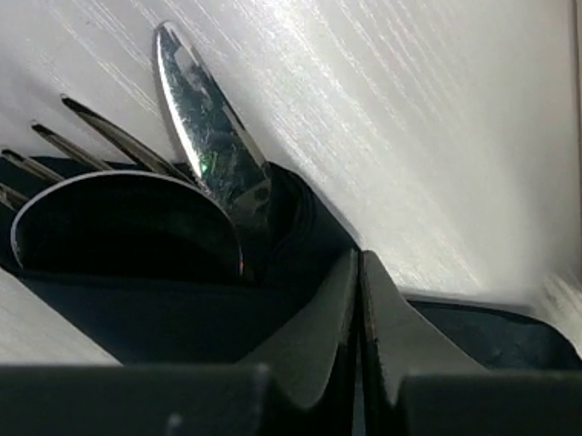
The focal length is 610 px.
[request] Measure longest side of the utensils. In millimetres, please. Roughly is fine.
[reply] 44 mm
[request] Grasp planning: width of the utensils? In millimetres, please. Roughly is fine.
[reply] 14 mm
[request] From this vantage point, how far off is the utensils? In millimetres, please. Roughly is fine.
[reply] 124 mm
